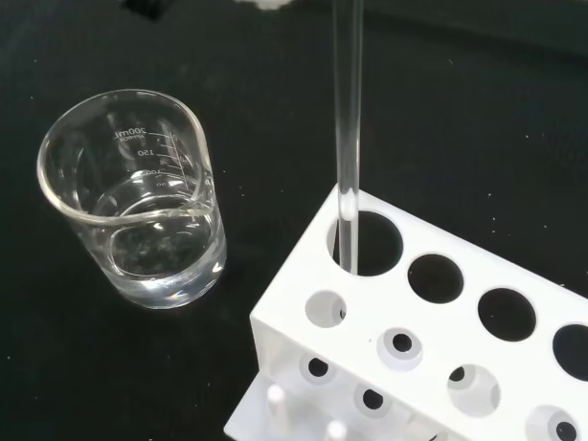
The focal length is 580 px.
**I want the one farther from the camera, the surface at (541, 173) or the white test tube rack at (442, 348).
Options: the white test tube rack at (442, 348) | the surface at (541, 173)**
the surface at (541, 173)

**The surface at (292, 340) and the white test tube rack at (442, 348): distance?
Options: 3.4 inches | 2.1 inches**
2.1 inches

**How far is the surface at (493, 291) from the surface at (518, 12)?
Options: 10.9 inches | 18.4 inches | 31.1 inches**
10.9 inches

**How far back is the surface at (226, 213) relative to the surface at (493, 291), as seen by the camera?
Options: 4.6 inches | 2.6 inches**
4.6 inches

**Relative to the camera, is the surface at (518, 12) farther off than the surface at (292, 340)?
Options: Yes | No**
Yes

